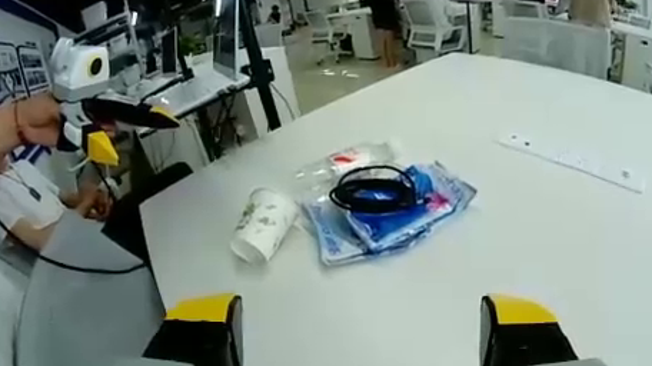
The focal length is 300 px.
Any idea how wide the white paper cup is? Answer in cm.

5.6 cm

closest to cam between the white power strip and the white paper cup?

the white paper cup

